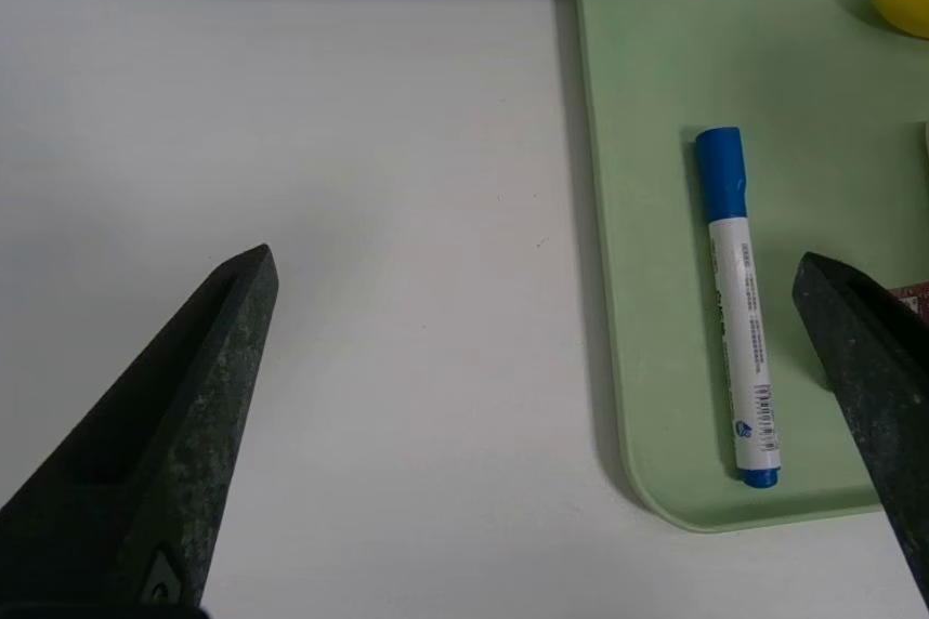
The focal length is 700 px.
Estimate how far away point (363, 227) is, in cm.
27.1
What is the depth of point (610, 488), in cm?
27.3
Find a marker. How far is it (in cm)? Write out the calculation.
Position in the image: (718, 143)
Edge pixels: (716, 129), (763, 487)
Size in the image = √((763 − 716)² + (487 − 129)²) = 361 px
True size ≈ 14.3 cm
Distance from the camera = focal length × true size / size in the image = 700 × 14.3 / 361 = 27.7 cm
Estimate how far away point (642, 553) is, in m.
0.27
